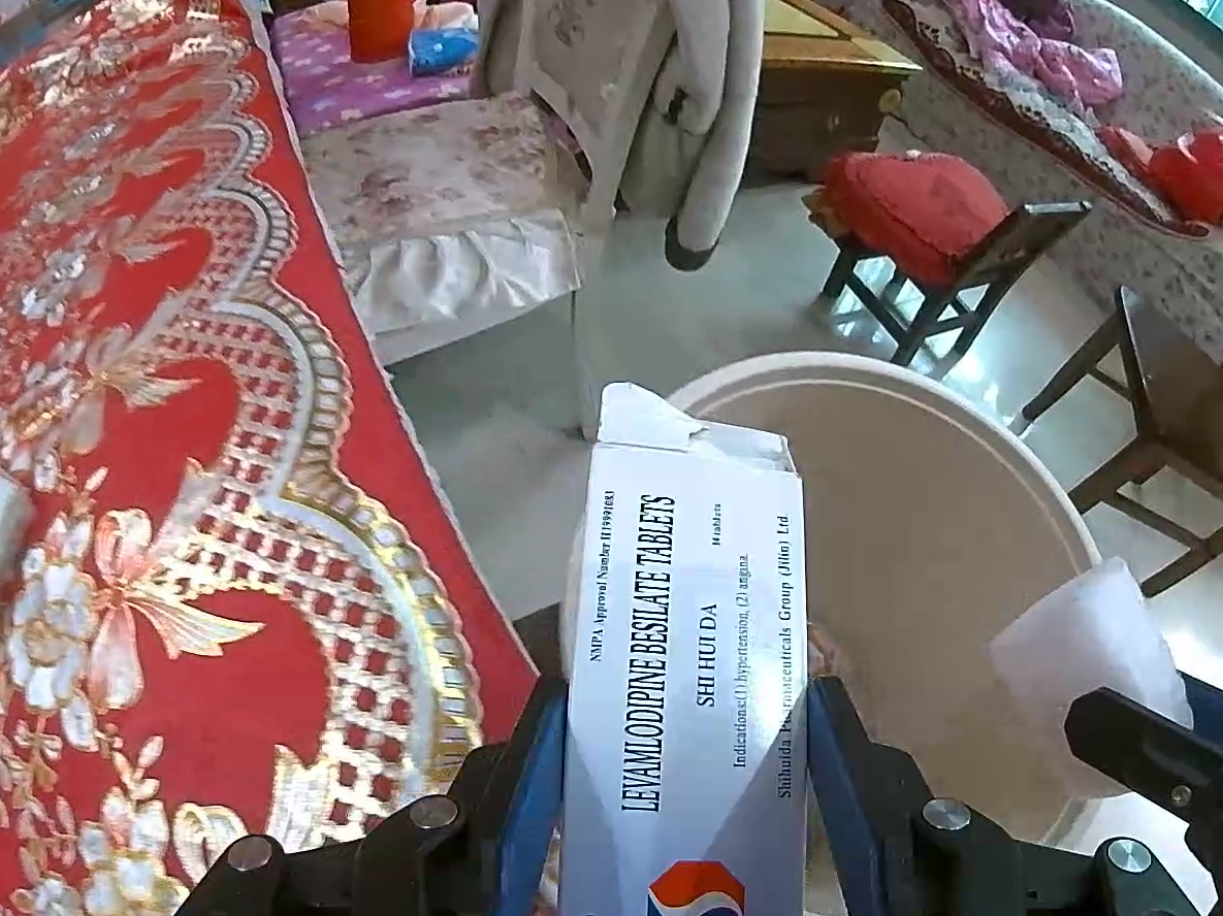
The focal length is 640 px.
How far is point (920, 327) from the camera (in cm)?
115.1
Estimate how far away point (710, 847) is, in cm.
10.2
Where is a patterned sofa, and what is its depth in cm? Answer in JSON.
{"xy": [1055, 117], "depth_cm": 144.2}
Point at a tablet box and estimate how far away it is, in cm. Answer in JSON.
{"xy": [693, 695], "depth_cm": 11.1}
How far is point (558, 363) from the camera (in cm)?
110.7
